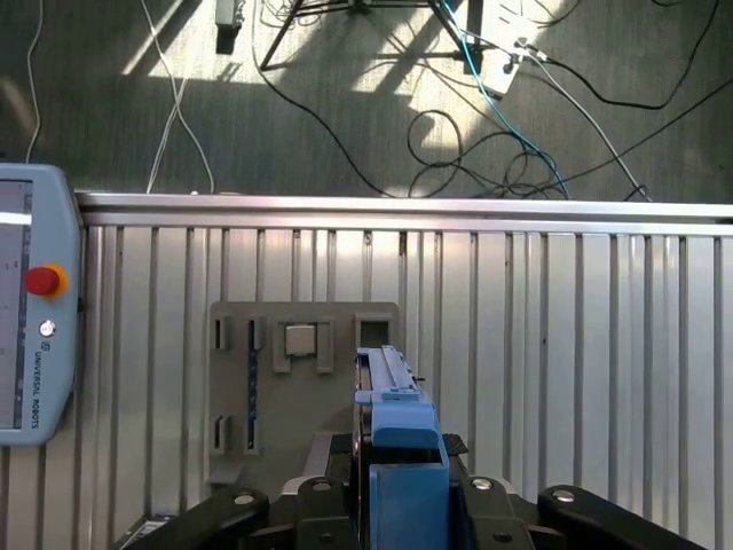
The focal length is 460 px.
The real-world distance between the grey fixture at pixel column 304, row 343 and the slatted metal worktop at pixel column 573, row 343 is approximately 301 mm.
The real-world distance between the spot at pixel column 703, row 456 and the grey floor at pixel column 344, row 68 is approximately 1280 mm.
The real-world distance between the spot at pixel column 110, row 29 and the spot at pixel column 514, row 20 is approximately 1228 mm.
